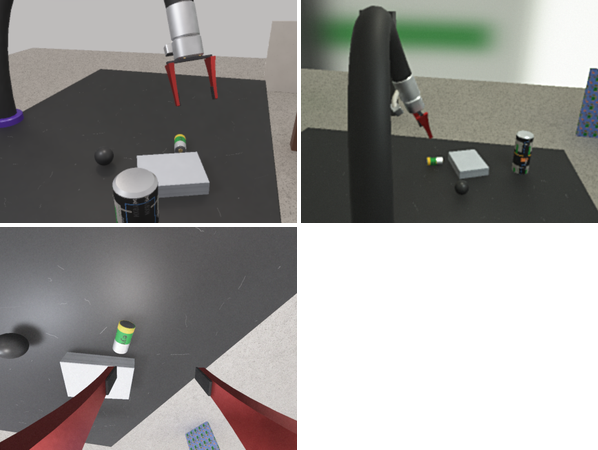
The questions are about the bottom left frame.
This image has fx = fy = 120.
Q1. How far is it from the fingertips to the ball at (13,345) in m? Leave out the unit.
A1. 0.212

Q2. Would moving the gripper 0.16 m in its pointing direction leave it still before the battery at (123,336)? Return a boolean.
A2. false

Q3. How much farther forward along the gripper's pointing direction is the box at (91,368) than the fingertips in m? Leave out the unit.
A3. 0.091

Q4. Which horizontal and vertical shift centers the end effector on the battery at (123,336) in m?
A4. left by 0.045, then up by 0.025

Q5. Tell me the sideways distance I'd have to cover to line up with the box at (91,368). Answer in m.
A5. left by 0.106

